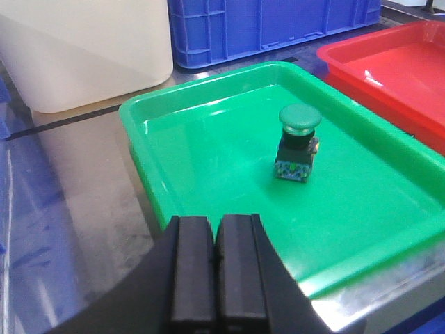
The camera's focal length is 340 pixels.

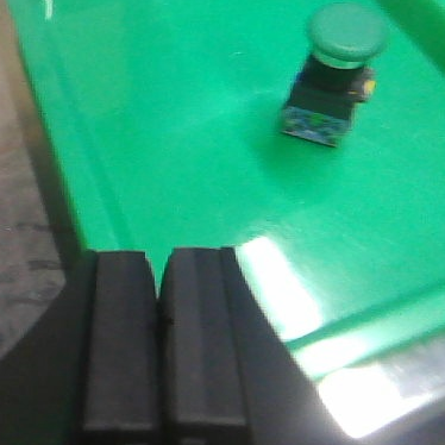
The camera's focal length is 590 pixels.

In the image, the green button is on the right.
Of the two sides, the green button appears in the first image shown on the right.
